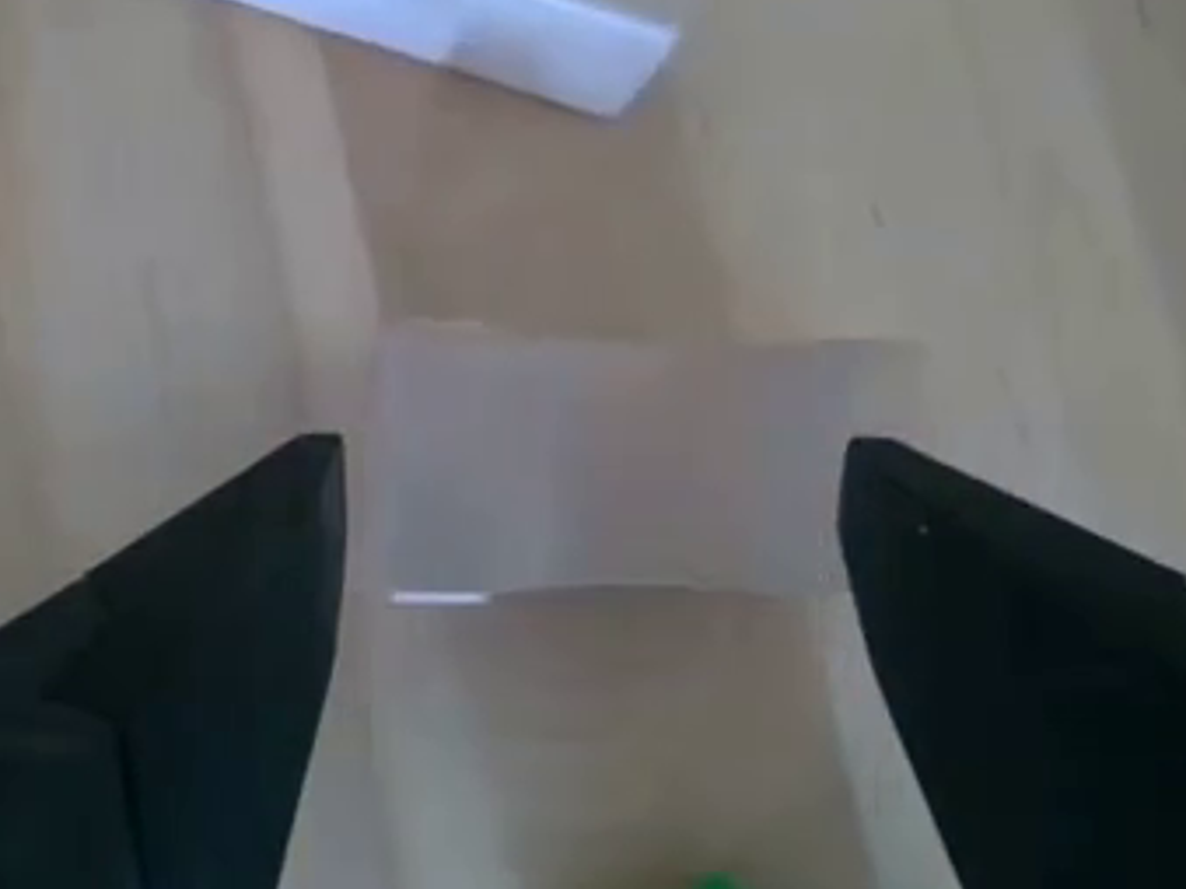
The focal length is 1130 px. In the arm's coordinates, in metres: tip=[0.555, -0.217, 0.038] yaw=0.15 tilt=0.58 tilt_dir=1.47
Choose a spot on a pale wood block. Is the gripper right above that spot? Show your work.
Pale wood block: pixel (593, 467)
Going straight down, the gripper lands at: (510, 519)
Offset right in the picture ~ 0.011 m
Offset up in the picture ~ 0.006 m
Picture right, in the arm's axes = (cos(yaw), sin(yaw)) = (cos(0.15), sin(0.15)) = (0.989, 0.149)
Picture up, in the arm's axes = (-sin(yaw), cos(yaw)) = (-0.149, 0.989)
Move = offset right * picture right + offset up * picture up = 0.011 * (0.989, 0.149) + 0.006 * (-0.149, 0.989) = (0.010, 0.008) m
Goal = tip + move = (0.555, -0.217) + (0.010, 0.008) = (0.565, -0.209) m
Length of the move = sqrt(0.010**2 + 0.008**2) = 0.013 m
Lined up (within 0.02 m)? 0.013 < 0.02, so yes
